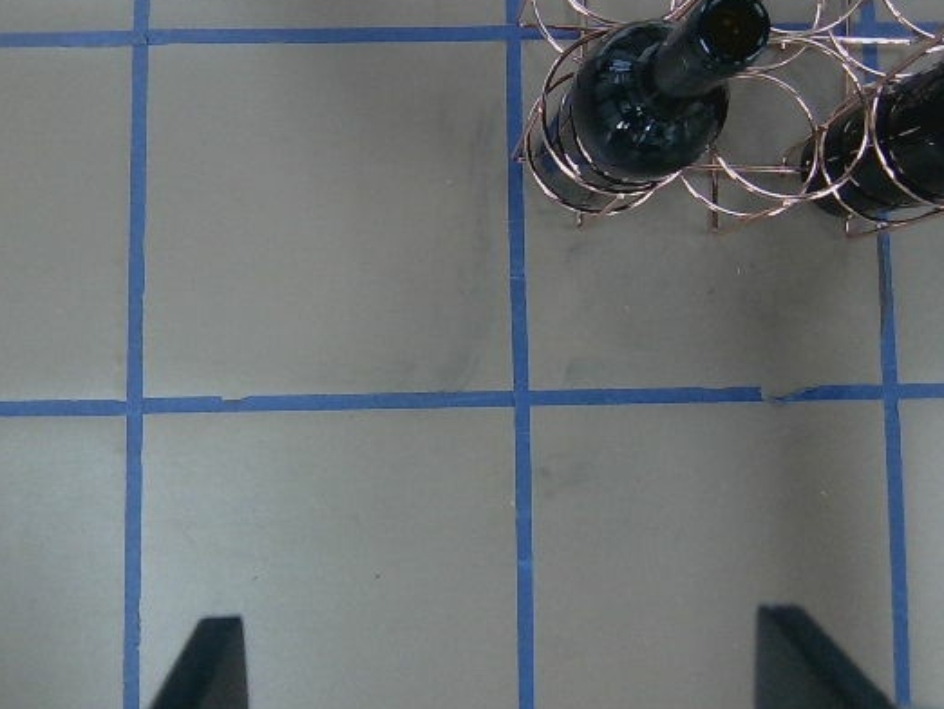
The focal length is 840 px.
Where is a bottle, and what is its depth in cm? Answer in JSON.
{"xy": [639, 116], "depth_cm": 36.3}
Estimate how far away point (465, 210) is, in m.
0.540
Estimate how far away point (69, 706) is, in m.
0.514
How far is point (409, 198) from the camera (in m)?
0.539
